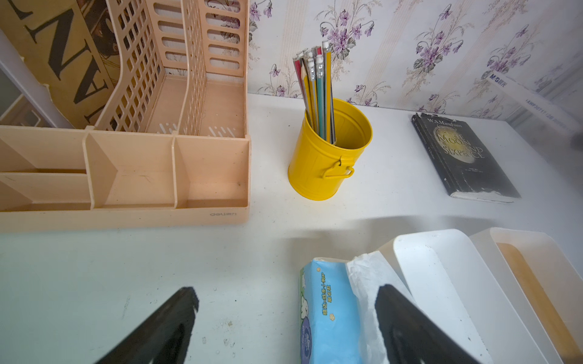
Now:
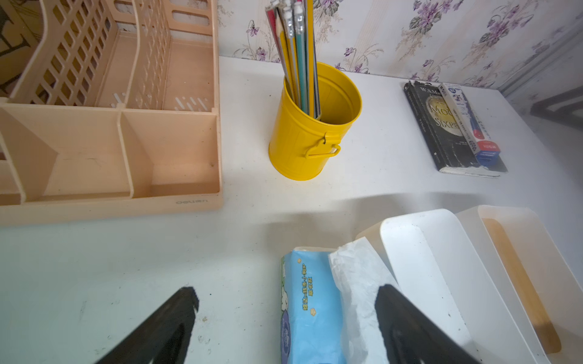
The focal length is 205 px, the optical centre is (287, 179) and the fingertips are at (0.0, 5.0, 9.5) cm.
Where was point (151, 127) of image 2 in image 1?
[194, 150]
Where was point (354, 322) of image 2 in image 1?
[371, 326]
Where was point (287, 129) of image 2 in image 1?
[306, 153]
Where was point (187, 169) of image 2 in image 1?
[218, 187]
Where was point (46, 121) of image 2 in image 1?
[119, 144]
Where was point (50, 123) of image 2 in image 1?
[121, 145]
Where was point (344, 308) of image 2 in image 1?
[361, 314]
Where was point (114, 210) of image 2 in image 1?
[159, 219]
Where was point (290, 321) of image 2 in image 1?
[310, 325]
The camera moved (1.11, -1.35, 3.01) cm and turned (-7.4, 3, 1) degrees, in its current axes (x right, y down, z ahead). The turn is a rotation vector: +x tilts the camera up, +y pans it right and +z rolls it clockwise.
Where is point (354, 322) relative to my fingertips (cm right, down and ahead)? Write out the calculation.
Match in image 1: (371, 326)
Lens distortion: small
Corrected for the turn = (371, 326) rotated by (7.4, -3, -1) degrees = (355, 286)
Disparity in y = 286 − 322 = -36 px
Pixels from centre = 286 − 179 = 107 px
Depth = (focal length × move down − pixels from centre × move ahead) / disparity = (205 × (-1.35) − 107 × 3.01) / (-36) = (-276.75 − 322.07) / (-36) = -598.82 / (-36) = 16.6 cm
Right of the camera ≈ 5.4 cm
Down from the camera ≈ 10.9 cm
From the fingertips = (right, down, depth) − fingertips = (5.4, 10.9, 16.6) − (0.0, 5.0, 9.5) = (5.4, 5.9, 7.1) cm
Between the fingers? no
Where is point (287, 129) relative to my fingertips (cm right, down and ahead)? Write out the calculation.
Match in image 1: (306, 153)
Lens distortion: small
Corrected for the turn = (306, 153) rotated by (7.4, -3, -1) degrees = (295, 125)
Disparity in x = 295 − 287 = 8 px, too small to triangulate
Estimated depth ≈ 23.5 cm
Right of the camera ≈ 0.0 cm
Down from the camera ≈ -5.4 cm
From the fingertips = (right, down, depth) − fingertips = (0.0, -5.4, 23.5) − (0.0, 5.0, 9.5) = (0.0, -10.4, 14.0) cm
Between the fingers? no
